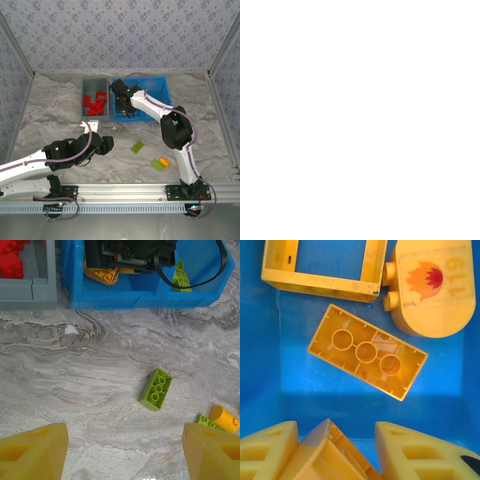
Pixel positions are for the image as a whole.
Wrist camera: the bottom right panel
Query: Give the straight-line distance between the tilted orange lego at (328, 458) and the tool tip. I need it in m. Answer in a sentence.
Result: The fingertips are 0.033 m from the tilted orange lego at (328, 458).
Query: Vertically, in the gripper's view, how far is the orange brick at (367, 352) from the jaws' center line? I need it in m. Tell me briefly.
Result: 0.017 m up relative to the gripper axis.
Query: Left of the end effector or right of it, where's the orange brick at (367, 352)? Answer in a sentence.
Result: I'm going with right.
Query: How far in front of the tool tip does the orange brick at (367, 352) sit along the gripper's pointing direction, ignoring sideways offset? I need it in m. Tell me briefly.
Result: Approx. 0.045 m.
